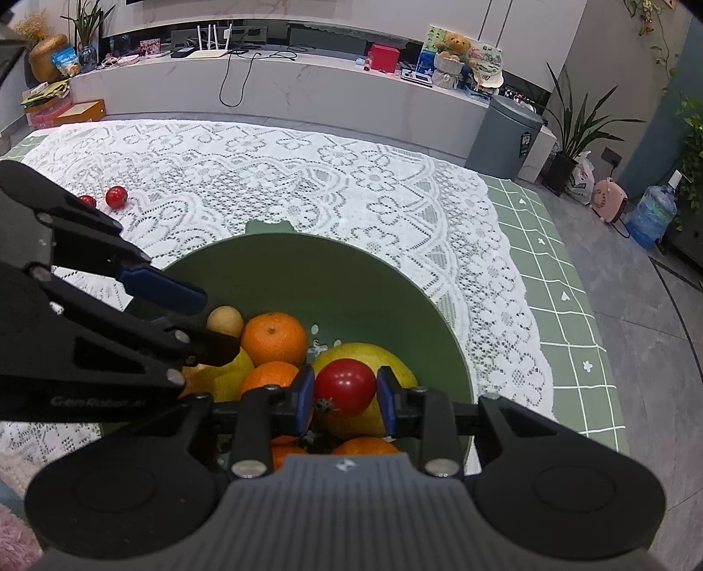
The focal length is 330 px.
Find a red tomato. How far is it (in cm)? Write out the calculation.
Pixel: (345, 385)
Opposite edges: (331, 413), (358, 360)
Apparent size = √((358 − 331)² + (413 − 360)²) = 59 px
Physical size ≈ 2.7 cm
Depth = focal length × physical size / apparent size = 330 × 2.7 / 59 = 15.1 cm
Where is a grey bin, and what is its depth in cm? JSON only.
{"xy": [509, 129], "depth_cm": 109.7}
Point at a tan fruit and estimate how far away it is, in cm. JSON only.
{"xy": [225, 319], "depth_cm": 21.0}
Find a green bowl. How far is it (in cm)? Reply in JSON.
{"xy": [342, 294], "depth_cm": 22.6}
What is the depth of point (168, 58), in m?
1.185
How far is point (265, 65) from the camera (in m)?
1.202
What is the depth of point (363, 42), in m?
1.323
